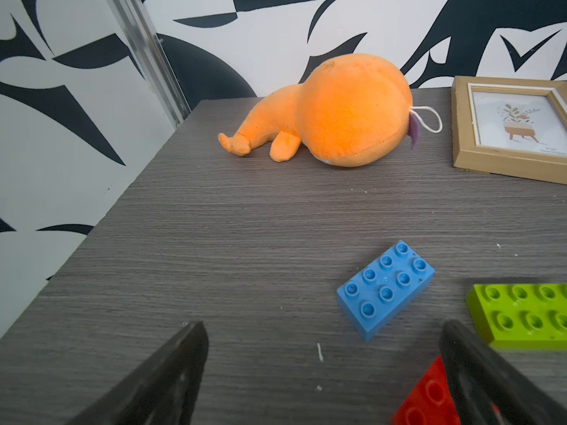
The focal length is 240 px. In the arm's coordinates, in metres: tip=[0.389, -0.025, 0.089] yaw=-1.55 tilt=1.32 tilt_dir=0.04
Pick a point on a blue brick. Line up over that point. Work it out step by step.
Blue brick: at (384, 287)
Spot straight below the gripper: (328, 389)
Error right in the picture ≈ 0.039 m
Error up in the picture ≈ 0.045 m
Picture right, in the arm's axes = (cos(yaw), sin(yaw)) = (cos(-1.55), sin(-1.55)) = (0.021, -1.000)
Picture up, in the arm's axes = (-sin(yaw), cos(yaw)) = (1.000, 0.021)
Move = error right × picture right + error up × picture up = 0.039 × (0.021, -1.000) + 0.045 × (1.000, 0.021) = (0.046, -0.038) m
New position = tip + move = (0.389, -0.025) + (0.046, -0.038) = (0.435, -0.063) m
Length of the move = √(0.046² + (-0.038)²) = 0.060 m
Lined up before moving (within 0.02 m)? 0.060 ≥ 0.02, so no
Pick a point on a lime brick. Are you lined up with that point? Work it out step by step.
Lime brick: at (525, 316)
Spot straight below the gripper: (328, 389)
Error right in the picture ≈ 0.117 m
Error up in the picture ≈ 0.026 m
Picture right, in the arm's axes = (cos(yaw), sin(yaw)) = (cos(-1.55), sin(-1.55)) = (0.021, -1.000)
Picture up, in the arm's axes = (-sin(yaw), cos(yaw)) = (1.000, 0.021)
Move = error right × picture right + error up × picture up = 0.117 × (0.021, -1.000) + 0.026 × (1.000, 0.021) = (0.028, -0.116) m
New position = tip + move = (0.389, -0.025) + (0.028, -0.116) = (0.417, -0.141) m
Length of the move = √(0.028² + (-0.116)²) = 0.119 m
Lined up (within 0.02 m)? 0.119 ≥ 0.02, so no
